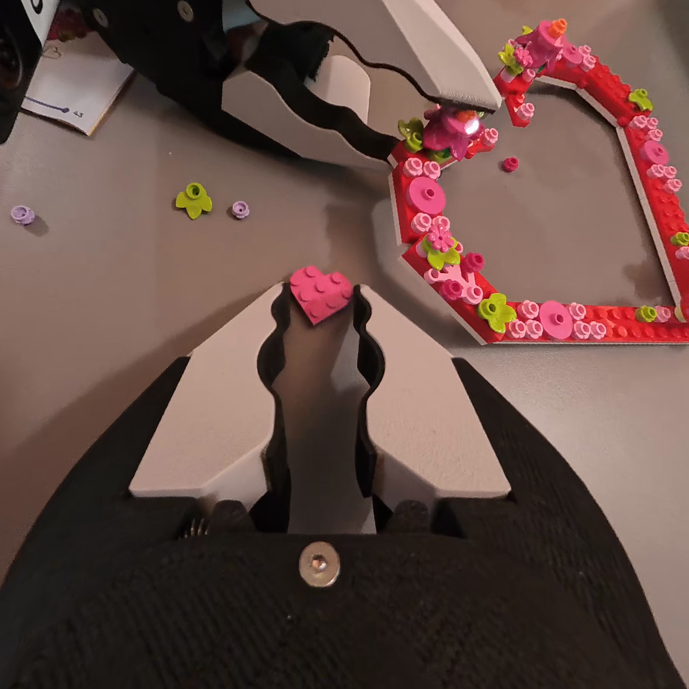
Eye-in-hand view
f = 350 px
**Question:** Which object has the greater depth, the tabletop @ [130, 308] or point [269, 157]?
**Answer:** point [269, 157]

**Question:** What depth does the camera see the pink heart plate @ [320, 293] at in mm? A rough figure will do.
**Answer:** 149 mm

**Question:** What's the range from the camera to point [8, 52] in mm? A rough figure will do.
**Answer:** 89 mm

**Question:** Is the gap between the camera and point [94, 309] smaller than 300 mm?
**Answer:** yes

**Question:** the depth at point [377, 95] in mm? A rough figure will do.
**Answer:** 185 mm

